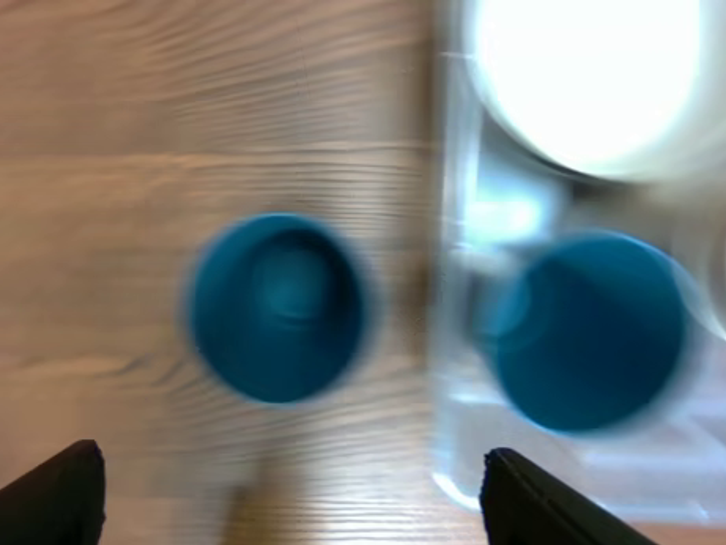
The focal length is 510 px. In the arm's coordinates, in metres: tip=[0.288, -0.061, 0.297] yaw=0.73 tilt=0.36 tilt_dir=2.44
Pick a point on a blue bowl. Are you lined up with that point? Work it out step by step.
Blue bowl: pixel (276, 301)
Where the gripper would land: (317, 292)
Offset right in the picture ≈ -0.032 m
Offset up in the picture ≈ -0.007 m
Picture right, in the arm's axes = (cos(yaw), sin(yaw)) = (cos(0.73), sin(0.73)) = (0.745, 0.667)
Picture up, in the arm's axes = (-sin(yaw), cos(yaw)) = (-0.667, 0.745)
Move = offset right × picture right + offset up × picture up = -0.032 × (0.745, 0.667) + (-0.007) × (-0.667, 0.745) = (-0.019, -0.027) m
Target = tip + move = (0.288, -0.061) + (-0.019, -0.027) = (0.269, -0.088) m
Distance to move = √((-0.019)² + (-0.027)²) = 0.033 m
Lined up (within 0.02 m)? 0.033 ≥ 0.02, so no
